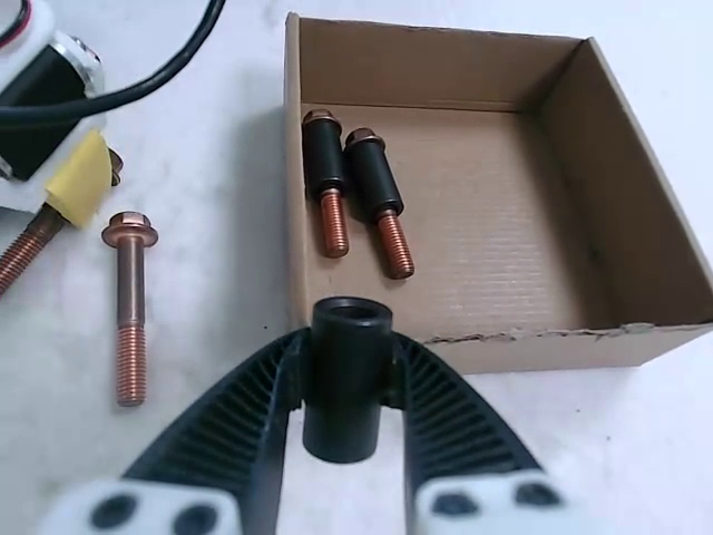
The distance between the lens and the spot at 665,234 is 20.1 centimeters.
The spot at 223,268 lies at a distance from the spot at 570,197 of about 17.3 centimeters.
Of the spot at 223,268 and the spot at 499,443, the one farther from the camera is the spot at 223,268.
